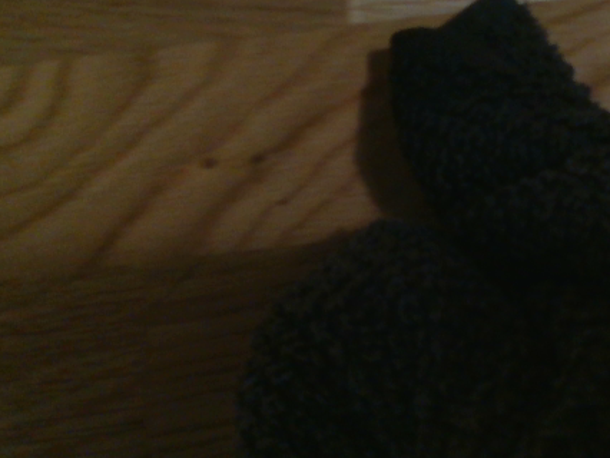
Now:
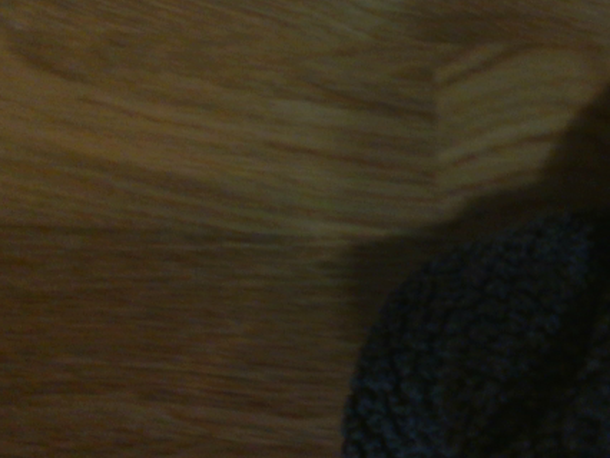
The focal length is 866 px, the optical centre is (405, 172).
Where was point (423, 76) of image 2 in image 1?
out of view
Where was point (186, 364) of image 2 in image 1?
out of view
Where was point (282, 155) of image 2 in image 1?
out of view
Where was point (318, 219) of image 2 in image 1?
out of view
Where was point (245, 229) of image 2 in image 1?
out of view
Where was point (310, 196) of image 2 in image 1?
out of view
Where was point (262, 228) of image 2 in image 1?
out of view
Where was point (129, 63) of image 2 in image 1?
out of view
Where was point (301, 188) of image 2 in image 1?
out of view
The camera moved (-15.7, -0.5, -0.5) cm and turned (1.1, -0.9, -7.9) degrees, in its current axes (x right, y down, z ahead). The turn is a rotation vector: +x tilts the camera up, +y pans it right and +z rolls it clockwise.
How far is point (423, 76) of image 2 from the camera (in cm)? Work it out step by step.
In image 1: out of view, so can't triangulate
Depth ≈ 22.7 cm
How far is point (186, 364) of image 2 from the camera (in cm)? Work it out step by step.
In image 1: out of view, so can't triangulate
Depth ≈ 22.1 cm
